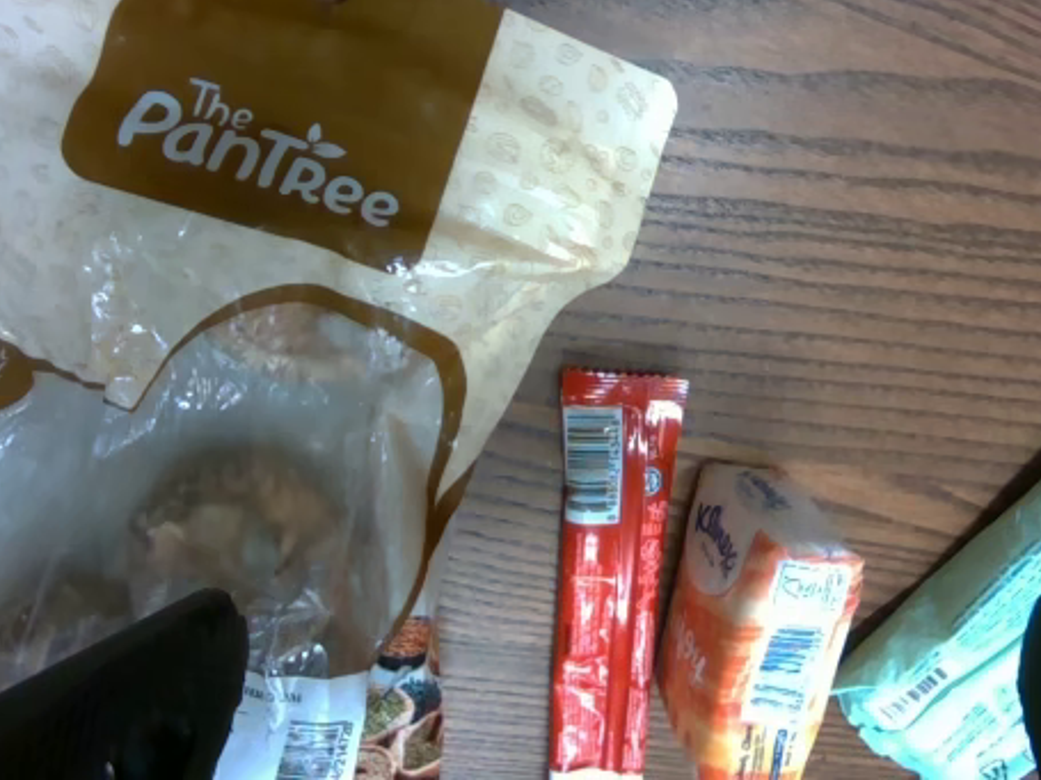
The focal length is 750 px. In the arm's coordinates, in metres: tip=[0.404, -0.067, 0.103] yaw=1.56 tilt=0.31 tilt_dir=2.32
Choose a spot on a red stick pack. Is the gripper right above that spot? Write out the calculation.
Red stick pack: pixel (618, 406)
Where the gripper would land: (526, 398)
Error right in the picture: about 0.024 m
Error up in the picture: about 0.000 m
Picture right, in the arm's axes = (cos(yaw), sin(yaw)) = (cos(1.56), sin(1.56)) = (0.011, 1.000)
Picture up, in the arm's axes = (-sin(yaw), cos(yaw)) = (-1.000, 0.011)
Move = error right * picture right + error up * picture up = 0.024 * (0.011, 1.000) + 0.000 * (-1.000, 0.011) = (0.000, 0.024) m
Target = tip + move = (0.404, -0.067) + (0.000, 0.024) = (0.404, -0.043) m
Length of the move = sqrt(0.000^2 + 0.024^2) = 0.024 m
Lined up (within 0.02 m)? 0.024 >= 0.02, so no
